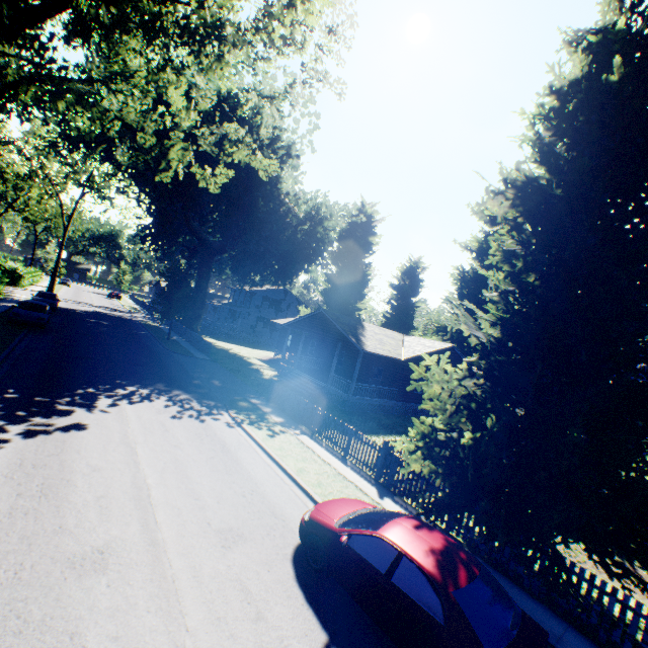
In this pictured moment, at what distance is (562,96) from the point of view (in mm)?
8711

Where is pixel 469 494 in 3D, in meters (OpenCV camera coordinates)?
(3.73, 4.38, 8.31)

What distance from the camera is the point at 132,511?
7.35 m

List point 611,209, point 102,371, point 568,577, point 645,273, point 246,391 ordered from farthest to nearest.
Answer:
1. point 246,391
2. point 102,371
3. point 611,209
4. point 645,273
5. point 568,577

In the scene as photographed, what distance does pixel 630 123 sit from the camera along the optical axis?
727 cm

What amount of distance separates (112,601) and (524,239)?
503 inches

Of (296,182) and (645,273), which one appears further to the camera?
(296,182)

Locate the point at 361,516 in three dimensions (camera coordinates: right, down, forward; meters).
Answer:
(0.86, 4.37, 7.34)

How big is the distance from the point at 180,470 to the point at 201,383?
10.7 metres

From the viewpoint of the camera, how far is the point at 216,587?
5.98 m

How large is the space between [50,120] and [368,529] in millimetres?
9521

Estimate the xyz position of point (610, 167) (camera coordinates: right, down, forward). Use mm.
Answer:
(7076, -3870, 8016)

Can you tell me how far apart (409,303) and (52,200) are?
178 ft

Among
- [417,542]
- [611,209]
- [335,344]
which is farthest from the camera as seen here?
[335,344]

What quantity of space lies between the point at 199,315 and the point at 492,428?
1533 inches

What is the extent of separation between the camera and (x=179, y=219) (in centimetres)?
3631

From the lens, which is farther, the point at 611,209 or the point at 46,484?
the point at 611,209

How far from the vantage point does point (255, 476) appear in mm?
10406

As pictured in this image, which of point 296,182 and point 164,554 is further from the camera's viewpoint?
point 296,182

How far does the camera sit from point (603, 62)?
28.7 feet

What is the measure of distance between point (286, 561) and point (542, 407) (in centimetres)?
734

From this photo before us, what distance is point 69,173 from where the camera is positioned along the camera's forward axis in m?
42.5

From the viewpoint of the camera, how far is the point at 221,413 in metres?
15.4
